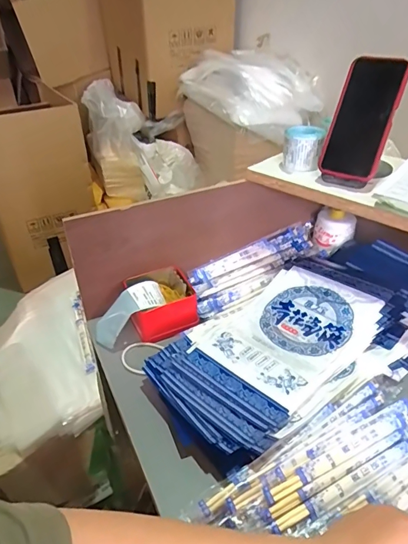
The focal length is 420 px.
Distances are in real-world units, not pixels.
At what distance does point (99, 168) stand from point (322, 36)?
98.5 centimetres

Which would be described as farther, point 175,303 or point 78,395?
point 78,395

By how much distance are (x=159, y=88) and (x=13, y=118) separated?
53.1cm

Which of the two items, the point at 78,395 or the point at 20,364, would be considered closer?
the point at 78,395

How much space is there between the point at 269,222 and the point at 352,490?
45.8 centimetres

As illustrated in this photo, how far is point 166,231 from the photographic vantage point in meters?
0.675

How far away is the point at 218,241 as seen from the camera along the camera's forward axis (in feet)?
2.431

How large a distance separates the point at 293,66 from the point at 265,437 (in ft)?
4.396

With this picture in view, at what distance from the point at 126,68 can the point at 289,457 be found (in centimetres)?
163.2

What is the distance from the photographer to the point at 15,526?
270 millimetres

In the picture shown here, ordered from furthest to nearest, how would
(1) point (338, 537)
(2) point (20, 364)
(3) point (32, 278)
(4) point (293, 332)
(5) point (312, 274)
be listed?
(3) point (32, 278) → (2) point (20, 364) → (5) point (312, 274) → (4) point (293, 332) → (1) point (338, 537)

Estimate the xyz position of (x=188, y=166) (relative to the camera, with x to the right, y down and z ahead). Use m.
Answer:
(-0.060, -0.407, 1.611)

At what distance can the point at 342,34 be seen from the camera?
47.81 inches

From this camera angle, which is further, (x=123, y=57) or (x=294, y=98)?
(x=123, y=57)

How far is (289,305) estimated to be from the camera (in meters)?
0.618

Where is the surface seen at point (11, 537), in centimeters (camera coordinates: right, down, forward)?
(-12.1, 16.8, 26.0)

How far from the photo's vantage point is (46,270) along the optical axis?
70.13 inches

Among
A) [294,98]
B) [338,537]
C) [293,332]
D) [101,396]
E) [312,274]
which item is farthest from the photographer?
[294,98]

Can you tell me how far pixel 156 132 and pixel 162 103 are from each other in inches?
4.75

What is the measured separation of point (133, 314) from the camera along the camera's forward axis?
601mm

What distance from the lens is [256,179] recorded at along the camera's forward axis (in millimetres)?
665

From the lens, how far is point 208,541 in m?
0.309

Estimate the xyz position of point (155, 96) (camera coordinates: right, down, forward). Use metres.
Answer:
(-0.184, -0.658, 1.559)
